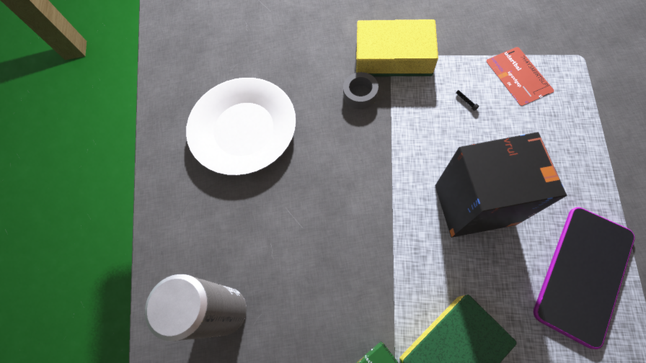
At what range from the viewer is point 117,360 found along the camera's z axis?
1.14 metres

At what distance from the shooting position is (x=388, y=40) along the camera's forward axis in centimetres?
50.4

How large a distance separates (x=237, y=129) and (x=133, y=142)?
1.10 metres

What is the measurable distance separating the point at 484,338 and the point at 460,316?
2.9 cm

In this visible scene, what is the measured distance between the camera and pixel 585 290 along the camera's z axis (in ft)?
1.31

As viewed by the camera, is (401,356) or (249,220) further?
(249,220)

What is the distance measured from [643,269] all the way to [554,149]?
16.4 centimetres

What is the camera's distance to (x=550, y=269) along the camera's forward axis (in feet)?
1.35

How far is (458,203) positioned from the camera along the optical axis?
38.9 cm

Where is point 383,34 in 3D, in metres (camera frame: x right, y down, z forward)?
(0.084, -0.206, 0.509)

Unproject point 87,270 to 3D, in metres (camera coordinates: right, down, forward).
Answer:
(-0.806, 0.305, 1.249)

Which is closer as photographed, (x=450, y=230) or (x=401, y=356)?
(x=401, y=356)

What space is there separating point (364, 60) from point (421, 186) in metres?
0.19

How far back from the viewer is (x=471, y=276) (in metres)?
0.42

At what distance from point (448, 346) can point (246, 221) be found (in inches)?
10.55

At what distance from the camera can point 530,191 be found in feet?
1.11

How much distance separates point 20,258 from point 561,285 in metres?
1.60

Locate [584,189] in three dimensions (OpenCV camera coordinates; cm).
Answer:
(32.1, 0.9, 44.8)

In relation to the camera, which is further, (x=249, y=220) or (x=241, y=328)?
(x=249, y=220)

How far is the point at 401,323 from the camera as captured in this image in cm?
40.8

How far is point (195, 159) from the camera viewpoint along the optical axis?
0.50 meters
